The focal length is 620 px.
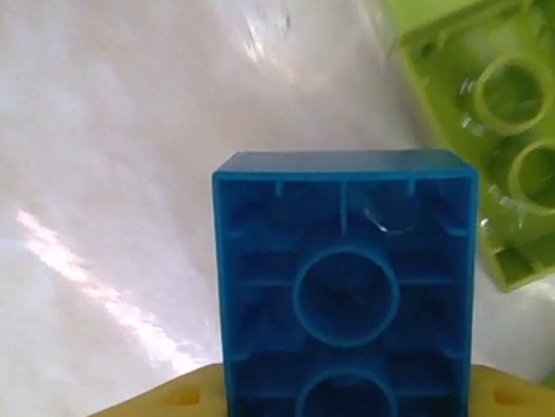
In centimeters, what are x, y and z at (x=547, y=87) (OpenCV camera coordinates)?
(4.7, -2.1, 10.2)

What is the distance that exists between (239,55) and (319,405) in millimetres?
78

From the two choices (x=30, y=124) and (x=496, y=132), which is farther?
(x=30, y=124)

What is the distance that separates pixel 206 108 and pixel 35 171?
0.132 ft

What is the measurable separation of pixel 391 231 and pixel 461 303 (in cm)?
1.2

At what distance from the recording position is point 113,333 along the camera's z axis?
0.141 m

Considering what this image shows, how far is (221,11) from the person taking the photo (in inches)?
5.07

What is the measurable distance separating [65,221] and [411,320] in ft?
0.292

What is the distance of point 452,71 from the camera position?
0.118 metres

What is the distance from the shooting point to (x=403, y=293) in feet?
0.255

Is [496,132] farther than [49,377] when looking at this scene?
No

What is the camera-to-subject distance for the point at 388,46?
114mm

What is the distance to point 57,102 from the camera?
13.6 centimetres

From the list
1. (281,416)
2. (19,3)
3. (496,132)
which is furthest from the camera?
(19,3)

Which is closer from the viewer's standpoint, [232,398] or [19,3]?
[232,398]

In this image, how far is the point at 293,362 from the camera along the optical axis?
0.254 feet

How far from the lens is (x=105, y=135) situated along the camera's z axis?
13.5cm

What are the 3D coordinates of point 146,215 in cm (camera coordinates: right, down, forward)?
(-2.8, 0.1, 13.7)

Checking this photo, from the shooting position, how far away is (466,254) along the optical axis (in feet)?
0.235

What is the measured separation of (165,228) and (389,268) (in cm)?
7.4

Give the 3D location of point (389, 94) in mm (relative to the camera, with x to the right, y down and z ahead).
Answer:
(24, -24, 127)

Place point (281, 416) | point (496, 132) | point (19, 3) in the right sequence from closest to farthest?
point (281, 416)
point (496, 132)
point (19, 3)
